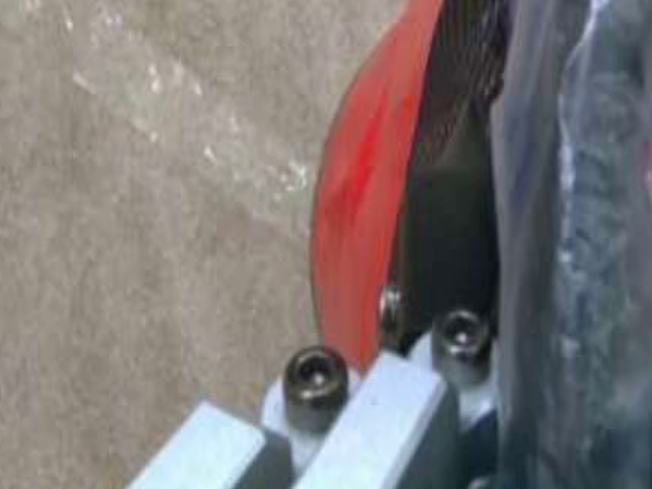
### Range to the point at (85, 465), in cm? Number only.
39.4

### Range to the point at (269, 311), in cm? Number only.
43.3

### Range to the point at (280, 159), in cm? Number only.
45.6

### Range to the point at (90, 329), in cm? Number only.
41.0

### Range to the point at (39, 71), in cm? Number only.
43.6

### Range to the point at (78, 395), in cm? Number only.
40.2

